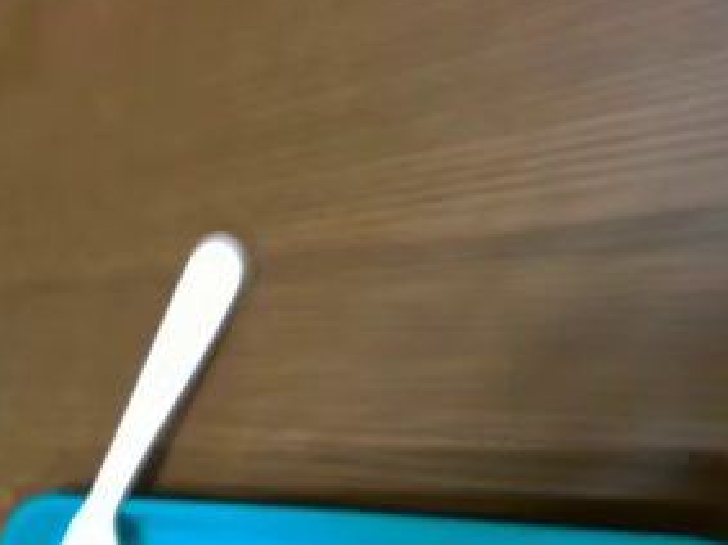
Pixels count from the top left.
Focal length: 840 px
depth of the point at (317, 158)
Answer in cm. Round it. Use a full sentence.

In camera coordinates, the point at (317, 158) has a depth of 26 cm.

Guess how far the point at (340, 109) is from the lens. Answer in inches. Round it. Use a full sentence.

The distance between the lens and the point at (340, 109) is 10 in.

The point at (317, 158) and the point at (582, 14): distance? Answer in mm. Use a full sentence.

Taking depth into account, the point at (317, 158) and the point at (582, 14) are 82 mm apart.

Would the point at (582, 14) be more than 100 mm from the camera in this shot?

yes

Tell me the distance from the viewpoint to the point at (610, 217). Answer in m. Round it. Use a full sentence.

The point at (610, 217) is at a depth of 0.22 m.

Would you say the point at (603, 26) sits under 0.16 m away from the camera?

no

